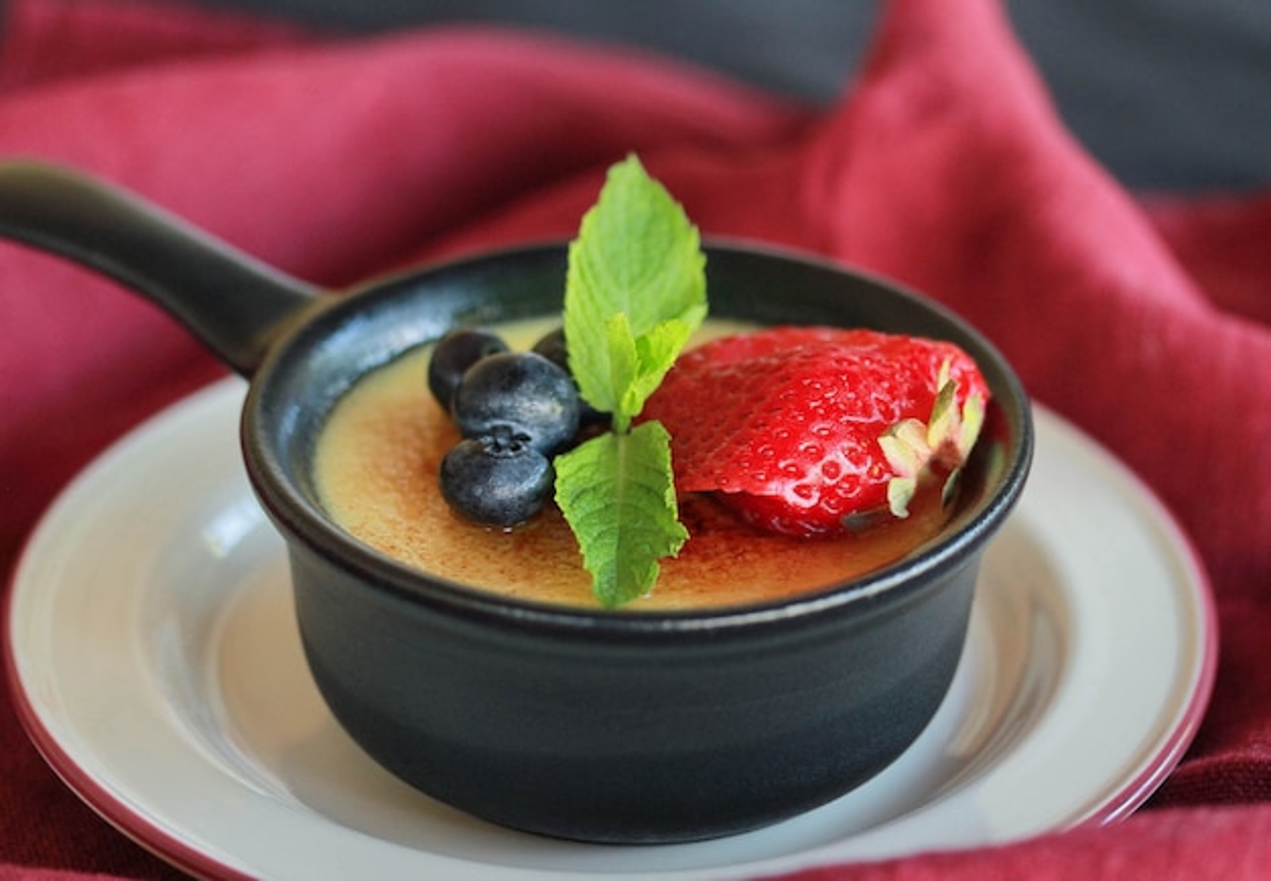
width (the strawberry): 2.8 centimetres
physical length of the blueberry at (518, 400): 1.7 centimetres
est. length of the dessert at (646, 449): 9.1 centimetres
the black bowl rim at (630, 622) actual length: 9.4 centimetres
